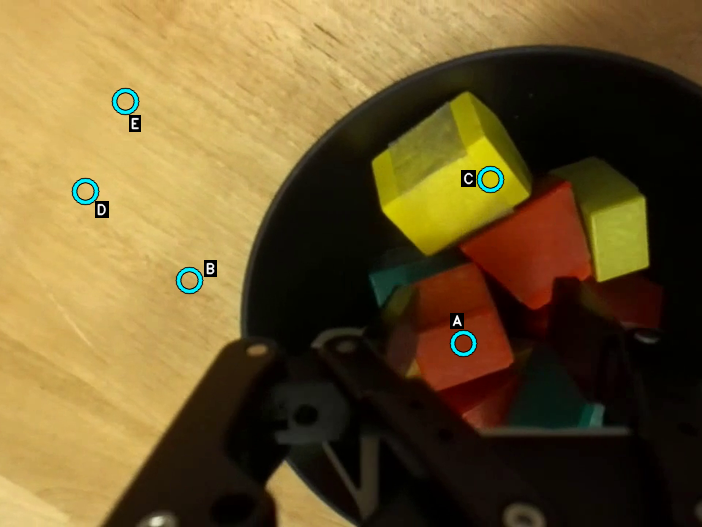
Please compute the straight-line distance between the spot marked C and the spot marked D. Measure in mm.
169 mm.
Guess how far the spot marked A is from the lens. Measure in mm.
170 mm.
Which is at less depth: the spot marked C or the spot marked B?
The spot marked C.
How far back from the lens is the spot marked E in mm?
218 mm.
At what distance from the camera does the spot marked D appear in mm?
232 mm.
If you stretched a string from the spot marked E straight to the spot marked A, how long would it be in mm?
160 mm.
